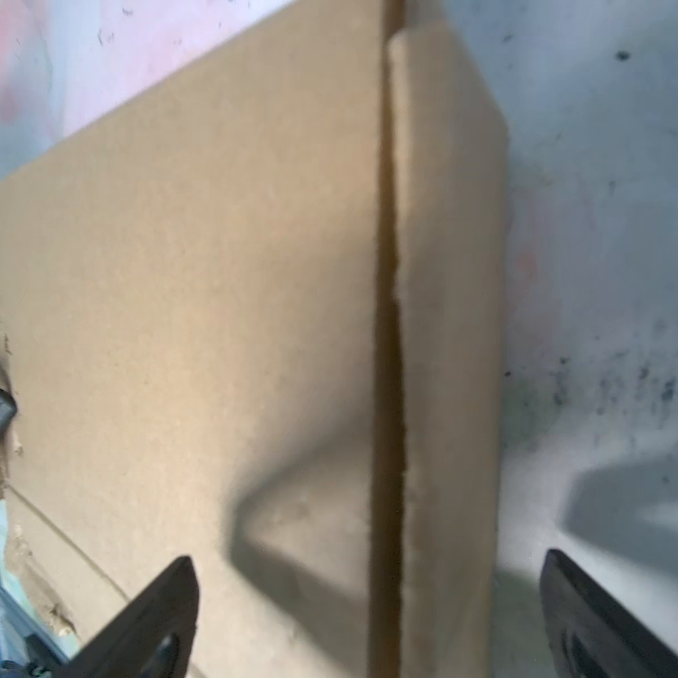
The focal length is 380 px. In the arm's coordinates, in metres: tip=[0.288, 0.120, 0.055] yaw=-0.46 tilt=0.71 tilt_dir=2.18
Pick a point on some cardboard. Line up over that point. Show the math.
Cardboard: at (254, 422)
Spot straight below the gripper: (359, 574)
Error right in the image ≈ -0.019 m
Error up in the image ≈ 0.036 m
Image right, in the arm's axes = (cos(yaw), sin(yaw)) = (cos(-0.46), sin(-0.46)) = (0.896, -0.444)
Image up, in the arm's axes = (-sin(yaw), cos(yaw)) = (0.444, 0.896)
Move = error right × image right + error up × image up = -0.019 × (0.896, -0.444) + 0.036 × (0.444, 0.896) = (-0.001, 0.041) m
New position = tip + move = (0.288, 0.120) + (-0.001, 0.041) = (0.287, 0.161) m
Length of the move = √((-0.001)² + 0.041²) = 0.041 m
Lined up before the move (within 0.02 m)? 0.041 ≥ 0.02, so no
